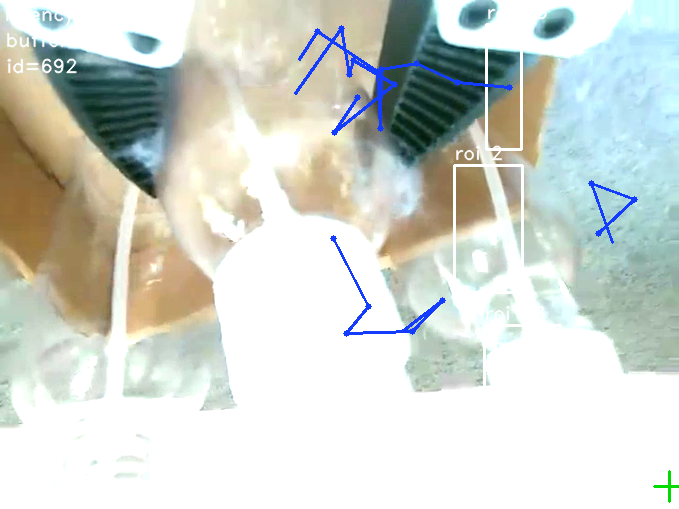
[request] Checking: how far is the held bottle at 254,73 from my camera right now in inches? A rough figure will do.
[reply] ~4 inches
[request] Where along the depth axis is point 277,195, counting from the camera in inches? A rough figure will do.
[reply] ~3 inches
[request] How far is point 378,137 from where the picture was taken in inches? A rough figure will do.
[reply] ~4 inches
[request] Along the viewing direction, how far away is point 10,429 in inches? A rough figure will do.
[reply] ~9 inches
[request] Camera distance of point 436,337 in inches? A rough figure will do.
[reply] ~10 inches
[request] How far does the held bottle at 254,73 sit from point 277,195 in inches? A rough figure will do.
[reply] ~1 inch
